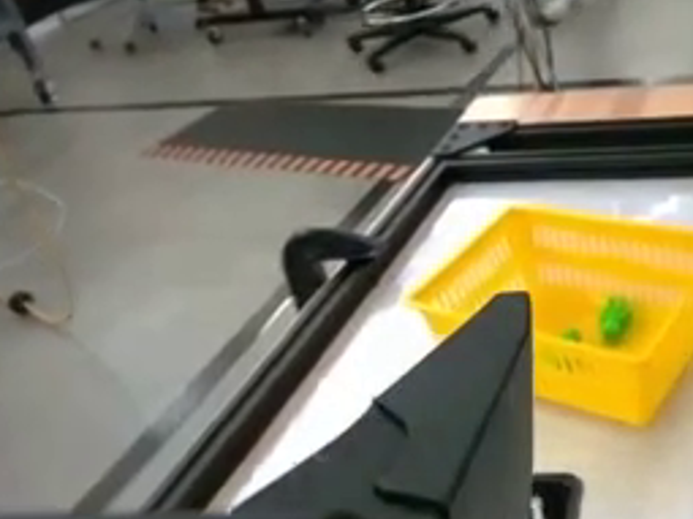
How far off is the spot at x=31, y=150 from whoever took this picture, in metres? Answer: Somewhere near 4.021 metres.
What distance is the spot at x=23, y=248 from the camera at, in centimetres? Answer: Somewhere near 314.4 centimetres.
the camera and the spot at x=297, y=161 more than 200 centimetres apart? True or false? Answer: True
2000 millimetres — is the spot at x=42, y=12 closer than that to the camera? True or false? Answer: False
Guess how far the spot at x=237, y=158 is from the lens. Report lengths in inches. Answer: Depth: 129.9 inches.
